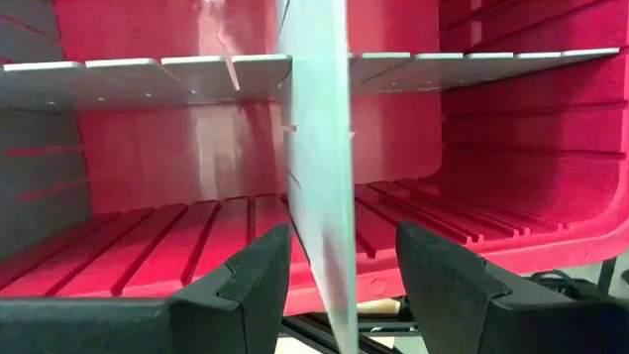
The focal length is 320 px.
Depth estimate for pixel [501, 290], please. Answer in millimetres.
60 millimetres from the camera.
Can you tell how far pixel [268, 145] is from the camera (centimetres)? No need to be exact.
It's about 28 centimetres away.
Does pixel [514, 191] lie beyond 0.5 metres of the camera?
no
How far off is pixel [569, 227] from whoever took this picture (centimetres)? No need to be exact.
Close to 19 centimetres.
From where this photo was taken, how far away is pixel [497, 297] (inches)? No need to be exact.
I'd estimate 2 inches.
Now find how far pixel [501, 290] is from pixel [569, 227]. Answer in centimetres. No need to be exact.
roughly 17 centimetres
